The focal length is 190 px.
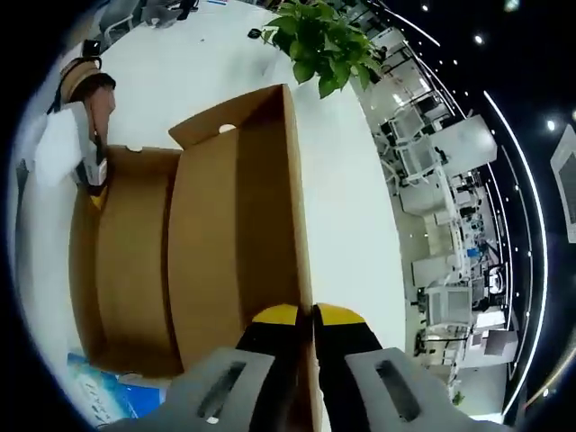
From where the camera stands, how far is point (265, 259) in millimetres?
151

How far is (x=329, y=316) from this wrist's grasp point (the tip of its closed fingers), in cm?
3.8

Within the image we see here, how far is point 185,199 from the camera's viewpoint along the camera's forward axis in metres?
0.188

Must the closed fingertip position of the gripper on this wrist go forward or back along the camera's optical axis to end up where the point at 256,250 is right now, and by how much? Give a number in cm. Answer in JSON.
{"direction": "forward", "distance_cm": 2.6}

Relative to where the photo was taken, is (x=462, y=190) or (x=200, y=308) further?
(x=462, y=190)

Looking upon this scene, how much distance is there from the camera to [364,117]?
0.842 metres

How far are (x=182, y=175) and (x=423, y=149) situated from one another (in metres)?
2.814

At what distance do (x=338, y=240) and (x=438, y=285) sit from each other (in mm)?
1828

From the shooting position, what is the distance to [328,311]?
94mm

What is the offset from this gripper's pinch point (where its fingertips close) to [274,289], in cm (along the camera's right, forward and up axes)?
(-3.2, 1.5, -0.1)

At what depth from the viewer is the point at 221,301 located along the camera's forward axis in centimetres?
14.9

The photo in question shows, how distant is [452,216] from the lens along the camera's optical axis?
6.819 ft

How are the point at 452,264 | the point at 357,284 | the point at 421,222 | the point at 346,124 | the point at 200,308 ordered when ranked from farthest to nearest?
1. the point at 421,222
2. the point at 452,264
3. the point at 346,124
4. the point at 357,284
5. the point at 200,308

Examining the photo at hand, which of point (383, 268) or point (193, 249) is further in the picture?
point (383, 268)

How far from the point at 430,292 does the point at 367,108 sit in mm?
3295

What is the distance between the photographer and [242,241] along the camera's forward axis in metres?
0.159

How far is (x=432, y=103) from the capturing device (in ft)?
11.736

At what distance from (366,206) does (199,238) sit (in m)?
0.539

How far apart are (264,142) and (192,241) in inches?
5.01

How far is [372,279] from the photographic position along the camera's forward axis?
52.5 centimetres

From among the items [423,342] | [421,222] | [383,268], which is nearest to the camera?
[383,268]

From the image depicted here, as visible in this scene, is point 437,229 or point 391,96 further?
point 391,96

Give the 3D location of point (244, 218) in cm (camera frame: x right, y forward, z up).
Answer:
(-5.0, 16.4, 0.1)

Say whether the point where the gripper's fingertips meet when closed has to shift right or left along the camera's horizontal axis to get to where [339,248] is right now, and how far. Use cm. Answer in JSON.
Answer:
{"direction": "right", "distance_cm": 8.7}

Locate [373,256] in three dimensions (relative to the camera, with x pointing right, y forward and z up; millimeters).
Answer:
(228, 558, -119)

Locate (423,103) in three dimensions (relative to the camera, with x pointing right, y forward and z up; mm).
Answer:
(3444, 3772, 3267)

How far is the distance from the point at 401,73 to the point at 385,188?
6.096 metres
